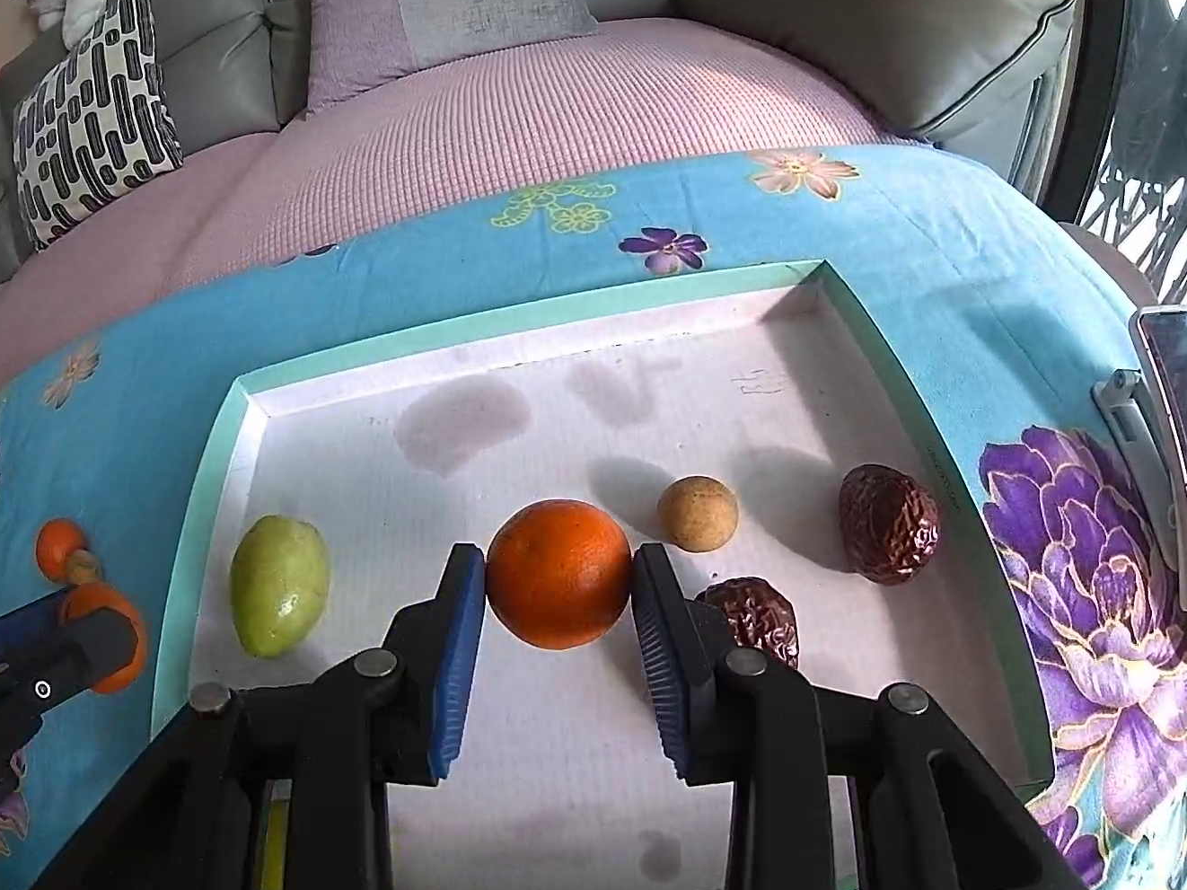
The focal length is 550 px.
> In a horizontally mirrored copy of this shot, the small orange at (557, 564) sits on which side of the green fruit at (277, 568), left or right?
left
> In a depth visualization where nearer surfaces are drawn brighter, which would appear darker, the green fruit at (277, 568) or the small orange at (557, 564)?
the green fruit
> If the small tan nut at (697, 507) and the green fruit at (277, 568) swapped places, which one would move leftward in the picture, the small tan nut at (697, 507) or the green fruit at (277, 568)?
the small tan nut
